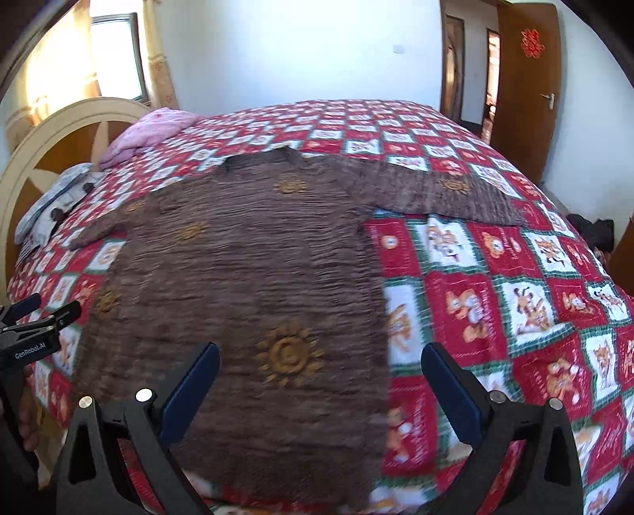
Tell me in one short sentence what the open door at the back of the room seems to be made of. The door seems to be made of brown wood.
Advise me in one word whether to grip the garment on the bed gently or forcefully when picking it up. Gently
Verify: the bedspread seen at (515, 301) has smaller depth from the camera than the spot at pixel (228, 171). yes
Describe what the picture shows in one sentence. A brown long-sleeved top with sun-like designs is spread out on a bed with a red, white and green patterned cover, with black gripper jaws in the foreground and an open door behind.
